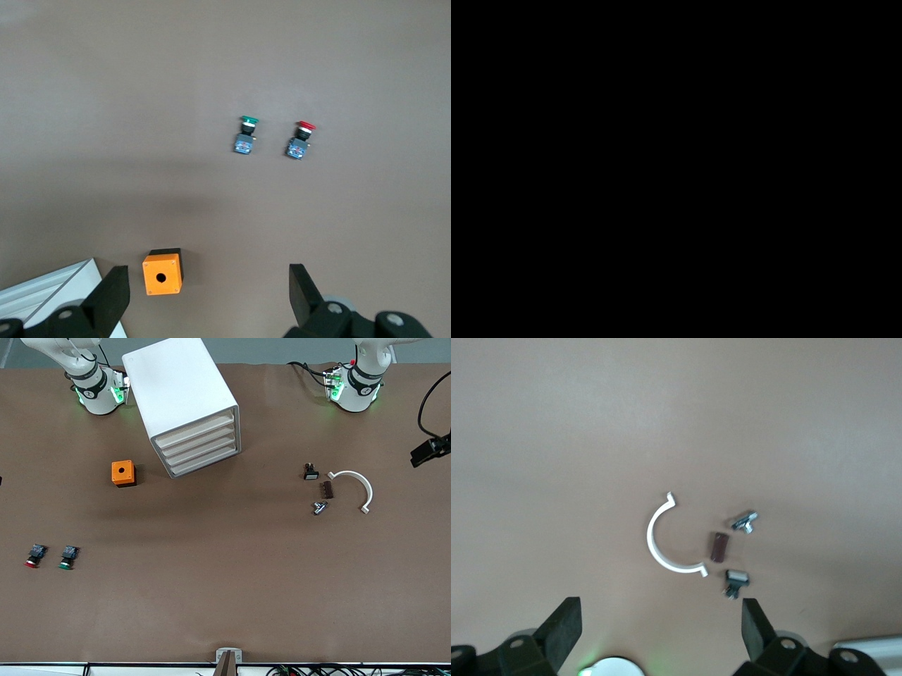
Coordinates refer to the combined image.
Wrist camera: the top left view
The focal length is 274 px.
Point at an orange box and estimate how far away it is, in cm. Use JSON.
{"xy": [162, 270], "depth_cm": 58.0}
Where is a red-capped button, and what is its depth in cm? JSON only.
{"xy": [301, 139], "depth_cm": 58.0}
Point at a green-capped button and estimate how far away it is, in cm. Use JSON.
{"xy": [246, 134], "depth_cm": 58.2}
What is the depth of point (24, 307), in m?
0.496
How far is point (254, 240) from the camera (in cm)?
63.3
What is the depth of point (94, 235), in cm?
63.6
